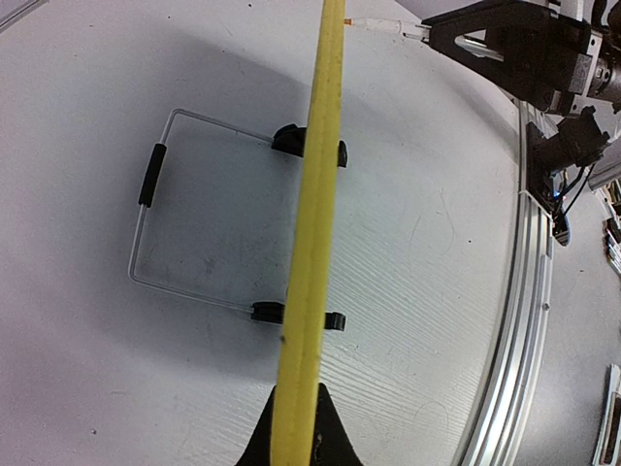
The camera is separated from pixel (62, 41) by 258 mm.
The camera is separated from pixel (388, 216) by 330 mm.
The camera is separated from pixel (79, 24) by 272 mm.
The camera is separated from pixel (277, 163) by 301 mm.
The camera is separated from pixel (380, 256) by 310 mm.
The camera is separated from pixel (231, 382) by 224 mm.
